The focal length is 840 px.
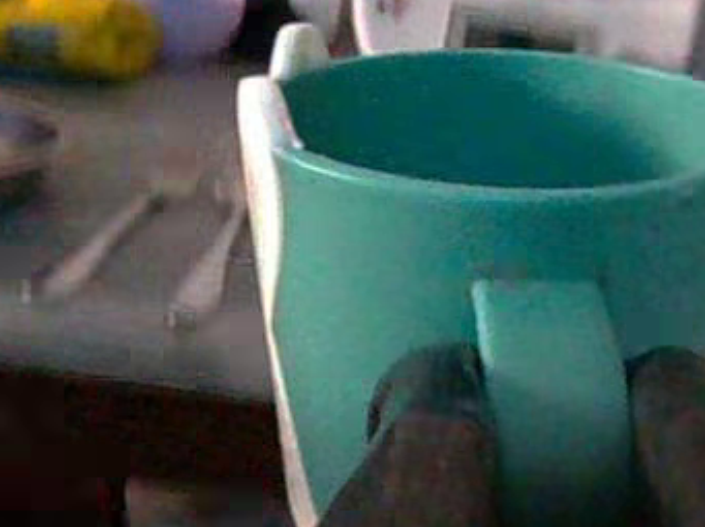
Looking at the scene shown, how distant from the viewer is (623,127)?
0.520ft

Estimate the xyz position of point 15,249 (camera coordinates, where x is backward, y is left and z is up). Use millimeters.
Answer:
(-388, 145, 5)

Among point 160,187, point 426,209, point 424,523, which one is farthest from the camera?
point 160,187

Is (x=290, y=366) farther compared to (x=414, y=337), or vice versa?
(x=290, y=366)

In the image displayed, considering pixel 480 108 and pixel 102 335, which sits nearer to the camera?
pixel 480 108

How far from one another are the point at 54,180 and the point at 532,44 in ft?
1.272

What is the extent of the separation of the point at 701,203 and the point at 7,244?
352 mm

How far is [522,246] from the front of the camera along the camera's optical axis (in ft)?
0.298

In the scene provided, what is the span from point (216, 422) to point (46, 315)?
7.6 centimetres

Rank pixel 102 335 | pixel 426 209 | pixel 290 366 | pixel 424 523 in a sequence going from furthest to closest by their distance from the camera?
pixel 102 335, pixel 290 366, pixel 426 209, pixel 424 523

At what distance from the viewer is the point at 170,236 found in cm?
41.6

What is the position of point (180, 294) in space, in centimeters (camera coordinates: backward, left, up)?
(-36.4, 7.1, -1.4)

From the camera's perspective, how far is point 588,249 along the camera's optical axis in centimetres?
9.1

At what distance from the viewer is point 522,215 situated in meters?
0.089

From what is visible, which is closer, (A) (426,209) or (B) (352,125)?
(A) (426,209)

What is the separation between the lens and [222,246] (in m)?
0.412

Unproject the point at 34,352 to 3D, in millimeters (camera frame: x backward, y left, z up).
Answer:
(-328, 118, -34)

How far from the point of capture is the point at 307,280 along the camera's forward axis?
111mm

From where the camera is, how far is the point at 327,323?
0.111m

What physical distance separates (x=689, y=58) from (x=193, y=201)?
431mm

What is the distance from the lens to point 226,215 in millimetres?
449

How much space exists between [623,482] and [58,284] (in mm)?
320
